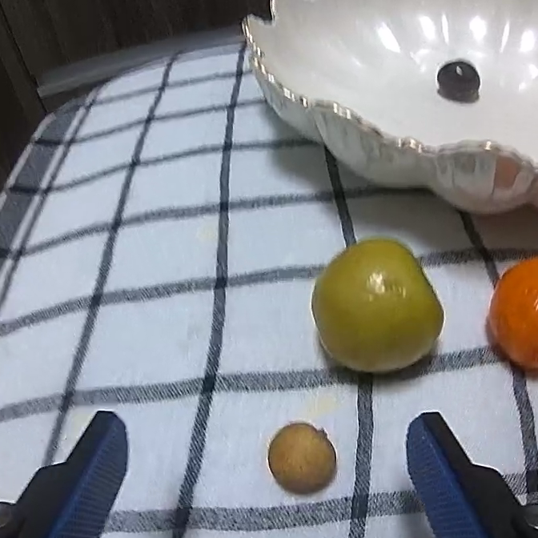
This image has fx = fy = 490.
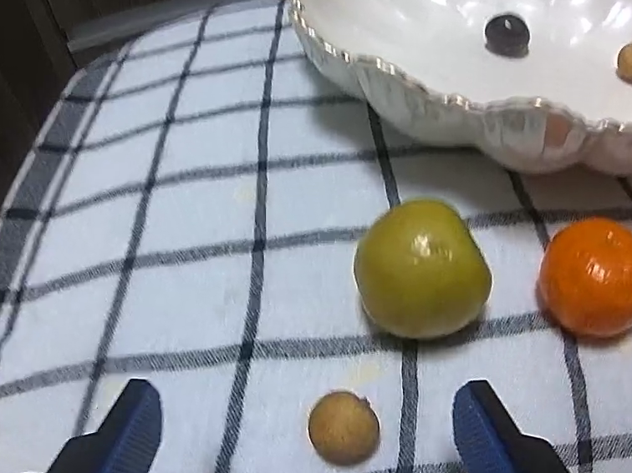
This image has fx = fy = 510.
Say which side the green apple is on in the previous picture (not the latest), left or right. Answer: right
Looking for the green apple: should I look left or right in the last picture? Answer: right
